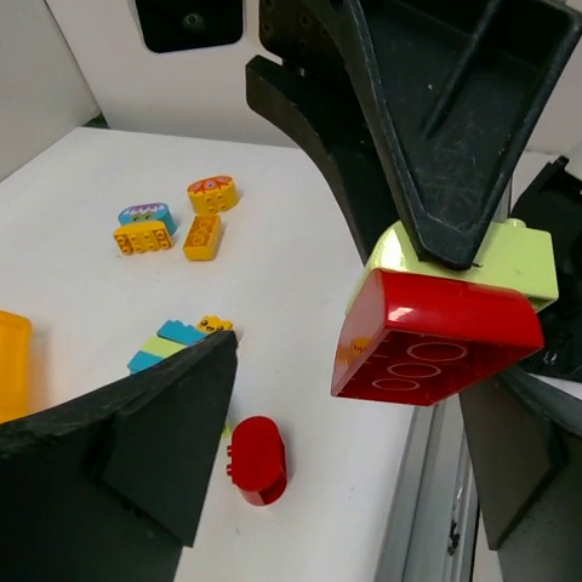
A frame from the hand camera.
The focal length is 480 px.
**Which of the round-topped red lego located at 256,451 or the yellow-green lego located at 514,260 would a wiper moving upward from the image's bottom border reach sooner?**
The round-topped red lego

**For a time-of-flight sensor at the lens, would the yellow-green lego located at 514,260 or the round-topped red lego located at 256,451 return its echo later? Answer the yellow-green lego located at 514,260 or the round-topped red lego located at 256,451.**
The round-topped red lego

**Someone named the side of the round-topped red lego located at 256,451 that the yellow-green lego located at 514,260 is on and got it right. Which side did they name, right or left?**
Right

**Rotate the picture 90 degrees clockwise. Does the round-topped red lego located at 256,451 end up above or below the yellow-green lego located at 514,260?**
Above

**Sweeping a ruler's edge top-to-bottom across the picture, which object does it meet first, the round-topped red lego located at 256,451 or the yellow-green lego located at 514,260?**
The yellow-green lego

**Suppose the round-topped red lego located at 256,451 and the yellow-green lego located at 514,260 traded spots. Would the round-topped red lego located at 256,451 then be nearer the camera than the yellow-green lego located at 514,260?**
Yes

